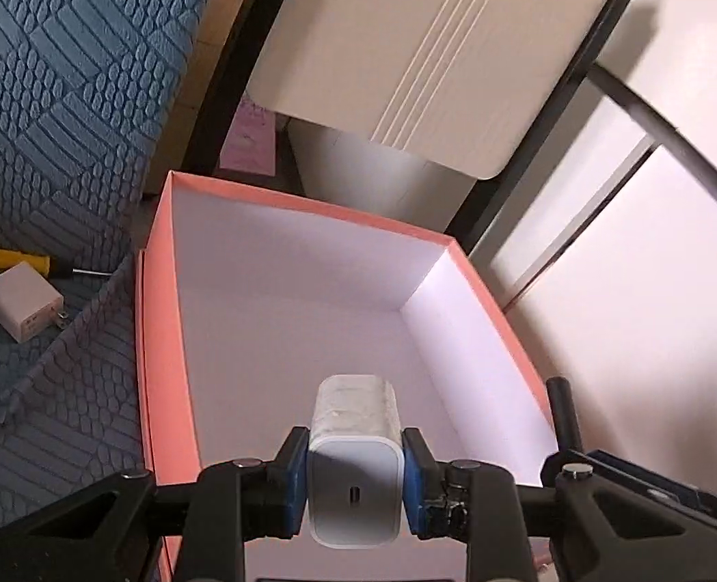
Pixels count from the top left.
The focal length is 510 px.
Is distance camera to point <319, 102> smaller than 200 millimetres? True or false?
false
Next: point <56, 223> or point <548, 509>, which is closer to the camera?
Looks like point <548, 509>.
Which is the more distant of point <357, 126> and point <574, 149>?
Point <574, 149>, I'd say.
what is distance of point <342, 90> to the camera
Its depth is about 434 millimetres.
I'd like to know the distance between point <574, 149> and point <319, 102>.
Estimated: 331 millimetres.
How far is point <67, 38> from where the picture was taken?
Close to 308 millimetres.
Say how far point <56, 223> is from point <548, 509>.
About 447 millimetres, straight-line.
